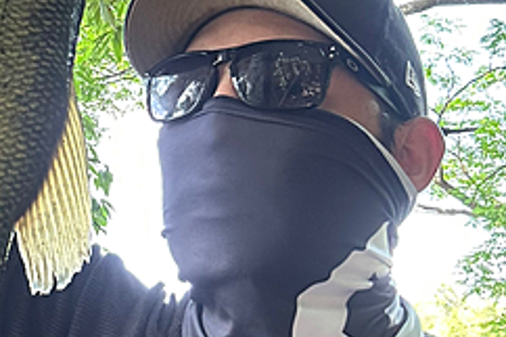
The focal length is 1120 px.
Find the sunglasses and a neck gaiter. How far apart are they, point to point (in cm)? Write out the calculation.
Sunglasses: pixel (251, 78), depth ≈ 69.7 cm
Neck gaiter: pixel (285, 252), depth ≈ 66.2 cm
Difference across the image ≈ 10.5 cm
Depth difference = 69.7 − 66.2 = 3.5 cm
Total distance = √(difference across the image² + depth difference²) = √(10.5² + 3.5²) = 11.1 cm
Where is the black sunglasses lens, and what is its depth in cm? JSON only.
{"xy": [283, 78], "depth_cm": 69.5}
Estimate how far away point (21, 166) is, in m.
0.483
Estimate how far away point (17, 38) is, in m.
0.484
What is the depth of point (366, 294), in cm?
66.8
